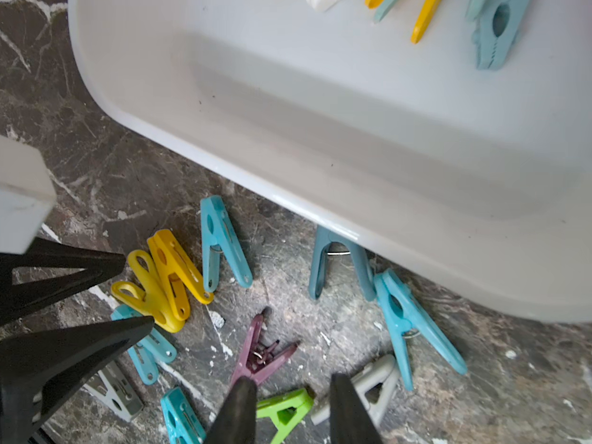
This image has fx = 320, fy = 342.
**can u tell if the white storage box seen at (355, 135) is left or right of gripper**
right

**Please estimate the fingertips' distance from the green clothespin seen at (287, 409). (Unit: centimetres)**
12.0

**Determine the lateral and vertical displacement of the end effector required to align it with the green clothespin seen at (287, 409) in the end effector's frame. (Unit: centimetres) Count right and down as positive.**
[-0.3, 10.2]

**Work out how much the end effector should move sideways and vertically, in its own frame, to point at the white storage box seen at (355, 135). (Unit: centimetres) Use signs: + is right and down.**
[3.2, -4.7]

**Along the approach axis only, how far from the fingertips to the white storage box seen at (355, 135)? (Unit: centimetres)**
10.1

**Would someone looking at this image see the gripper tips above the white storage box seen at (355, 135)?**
no

